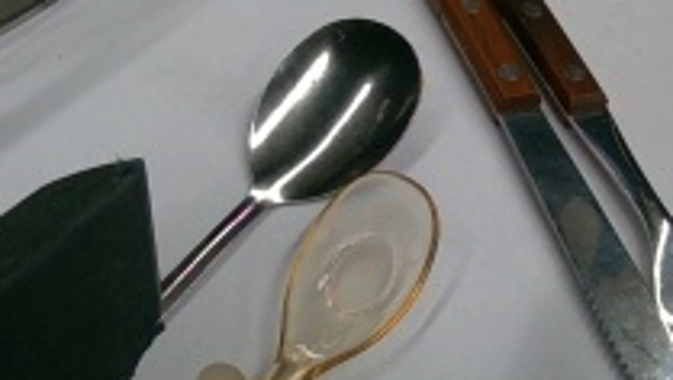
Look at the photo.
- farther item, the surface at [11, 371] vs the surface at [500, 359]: The surface at [500, 359]
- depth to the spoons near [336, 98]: 171 mm
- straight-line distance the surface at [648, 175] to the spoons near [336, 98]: 86 mm
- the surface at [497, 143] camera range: 183 mm
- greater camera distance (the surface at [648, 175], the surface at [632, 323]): The surface at [648, 175]
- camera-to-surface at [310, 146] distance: 170 mm
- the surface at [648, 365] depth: 145 mm
